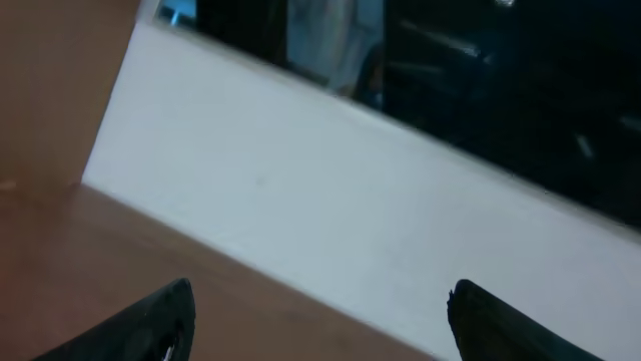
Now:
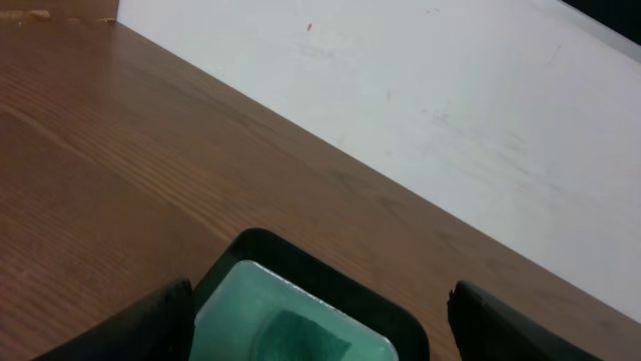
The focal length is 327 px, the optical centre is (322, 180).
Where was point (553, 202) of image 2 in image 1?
hidden
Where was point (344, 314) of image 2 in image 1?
out of view
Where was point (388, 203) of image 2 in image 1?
[341, 342]
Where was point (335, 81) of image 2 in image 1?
[283, 226]
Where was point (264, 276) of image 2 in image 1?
out of view
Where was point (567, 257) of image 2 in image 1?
out of view
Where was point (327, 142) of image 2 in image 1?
[279, 282]
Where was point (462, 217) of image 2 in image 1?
[418, 346]
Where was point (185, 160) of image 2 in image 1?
hidden
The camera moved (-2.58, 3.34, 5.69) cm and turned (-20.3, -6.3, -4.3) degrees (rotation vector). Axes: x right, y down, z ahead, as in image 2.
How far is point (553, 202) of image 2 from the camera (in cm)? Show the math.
Match in image 1: hidden, so can't triangulate
Depth ≈ 57.4 cm
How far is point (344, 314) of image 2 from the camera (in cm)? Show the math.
Match in image 1: out of view, so can't triangulate
Depth ≈ 30.2 cm
